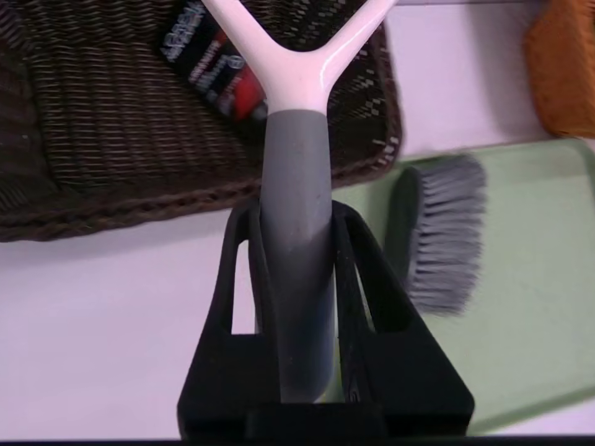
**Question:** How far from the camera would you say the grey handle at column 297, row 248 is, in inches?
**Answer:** The grey handle at column 297, row 248 sits 4.5 in from the camera.

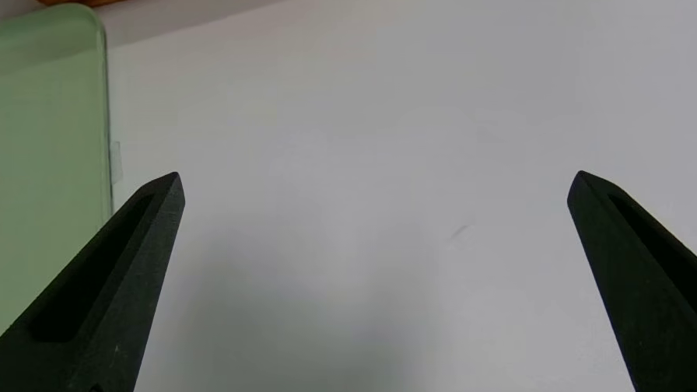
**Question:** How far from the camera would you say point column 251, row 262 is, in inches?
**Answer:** Point column 251, row 262 sits 11.3 in from the camera.

